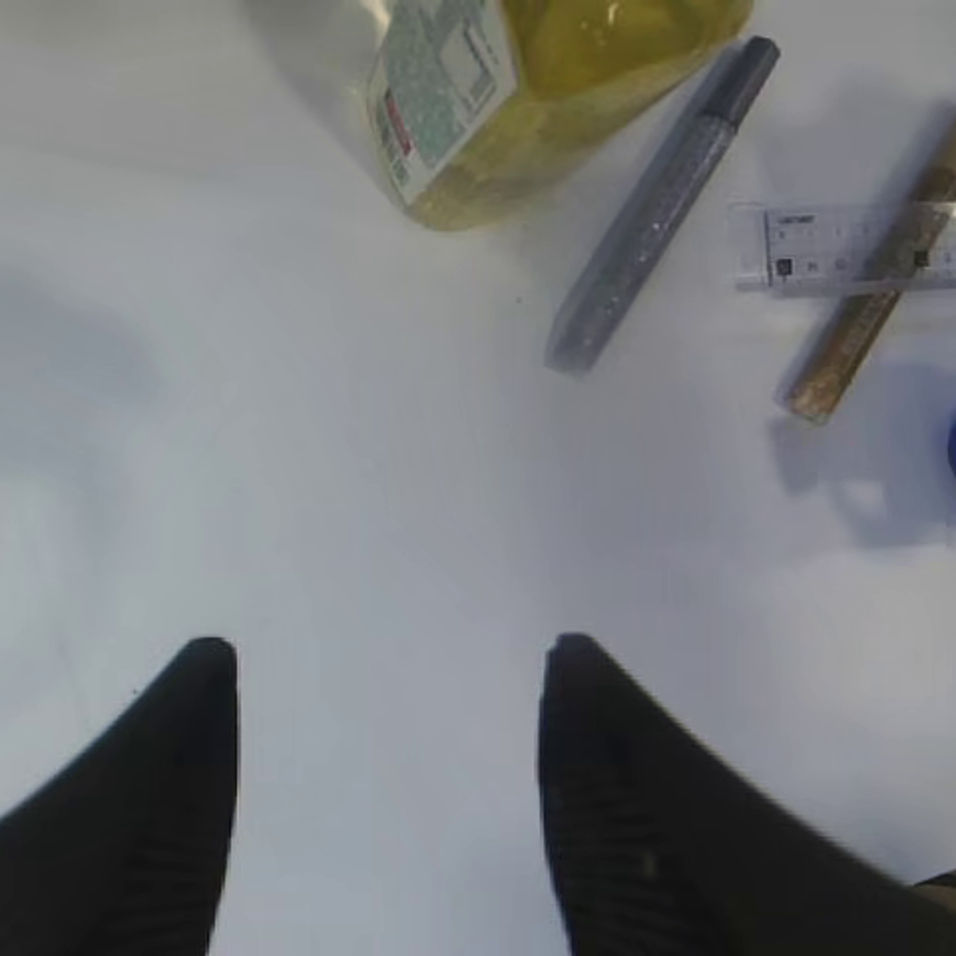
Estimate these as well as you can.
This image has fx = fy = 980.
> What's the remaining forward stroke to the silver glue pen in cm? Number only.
23.6
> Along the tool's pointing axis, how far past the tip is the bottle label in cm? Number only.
15.1
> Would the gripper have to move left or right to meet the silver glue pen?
right
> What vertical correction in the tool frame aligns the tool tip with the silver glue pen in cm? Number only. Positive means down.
-3.5
